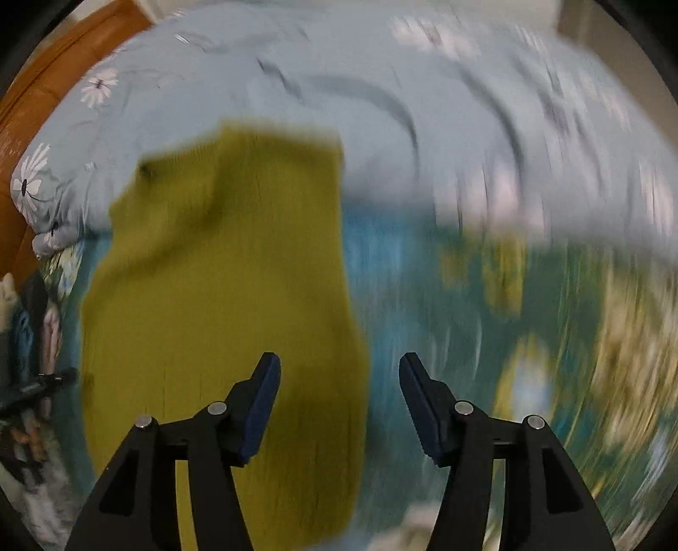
1. Estimate depth: the spot at column 434, row 440. Tell me briefly.
7 cm or so.
2. quick q: the spot at column 374, row 429 farther from cam than the spot at column 198, row 427? Yes or no?
Yes.
3. Between the spot at column 395, row 496 and the spot at column 324, row 91, what's closest to the camera? Answer in a sentence.
The spot at column 395, row 496 is closest.
4. Camera-to-spot at column 514, row 158 range? Answer in a sentence.
It's about 19 cm away.
